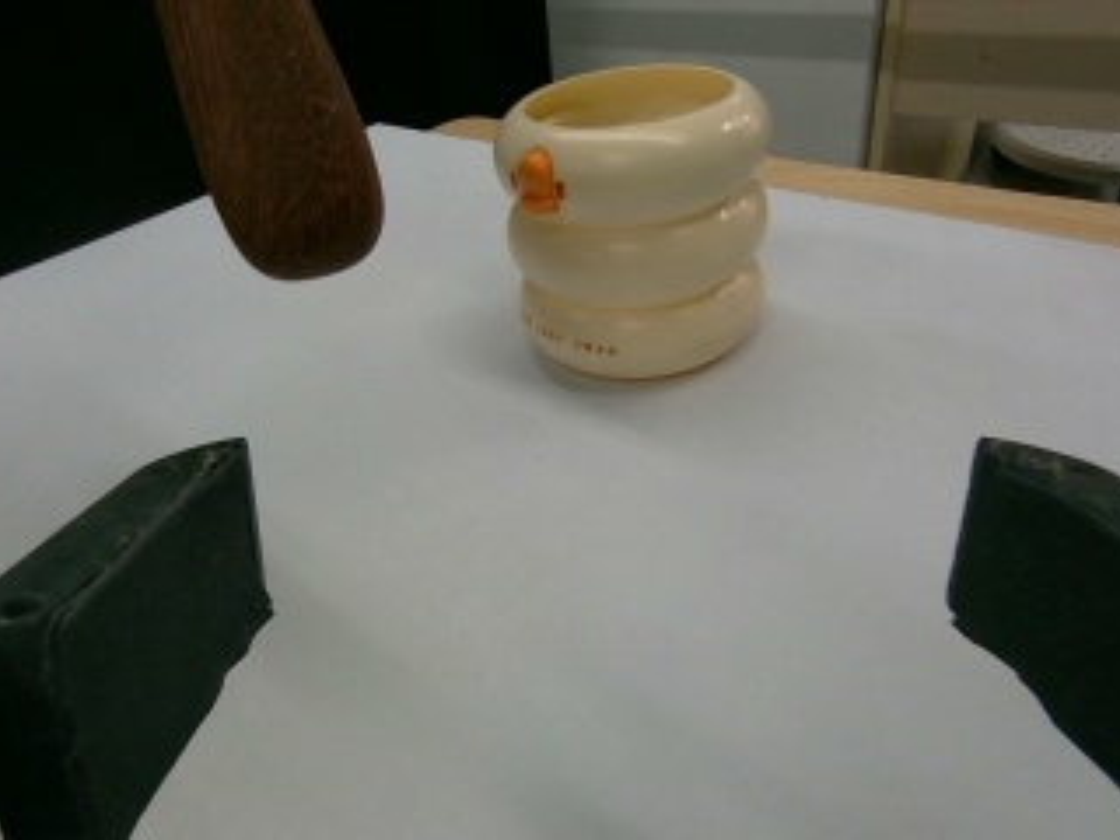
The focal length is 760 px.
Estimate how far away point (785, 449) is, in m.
0.26
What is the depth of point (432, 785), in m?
0.18
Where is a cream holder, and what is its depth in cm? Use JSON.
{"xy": [635, 218], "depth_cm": 25.9}
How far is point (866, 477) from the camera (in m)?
0.25
